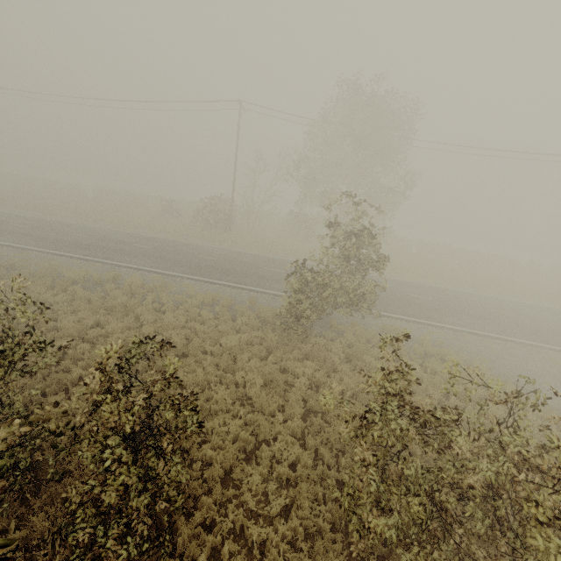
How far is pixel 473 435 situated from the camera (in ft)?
14.8

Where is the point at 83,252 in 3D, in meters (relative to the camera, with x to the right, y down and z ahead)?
(-12.78, -1.85, 18.22)

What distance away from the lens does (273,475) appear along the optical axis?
6.66 meters

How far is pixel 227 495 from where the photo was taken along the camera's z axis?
6199mm

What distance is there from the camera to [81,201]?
3341cm

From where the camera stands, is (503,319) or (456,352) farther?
(503,319)

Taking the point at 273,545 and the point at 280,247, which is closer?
the point at 273,545

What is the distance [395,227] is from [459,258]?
2402 cm

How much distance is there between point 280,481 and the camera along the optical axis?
6.65 meters

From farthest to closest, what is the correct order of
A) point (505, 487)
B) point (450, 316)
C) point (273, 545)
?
point (450, 316) > point (273, 545) > point (505, 487)

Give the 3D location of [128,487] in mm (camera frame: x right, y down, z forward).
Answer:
(-2355, 3210, 4344)

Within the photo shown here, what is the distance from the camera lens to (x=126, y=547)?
167 inches

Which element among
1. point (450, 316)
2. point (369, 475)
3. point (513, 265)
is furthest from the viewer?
point (513, 265)

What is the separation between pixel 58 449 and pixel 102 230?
24795 mm

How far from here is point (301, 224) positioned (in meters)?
28.5

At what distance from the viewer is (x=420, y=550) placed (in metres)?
4.74

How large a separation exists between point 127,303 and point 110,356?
31.5 feet

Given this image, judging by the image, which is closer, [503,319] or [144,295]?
[144,295]

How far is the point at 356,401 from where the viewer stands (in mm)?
9578
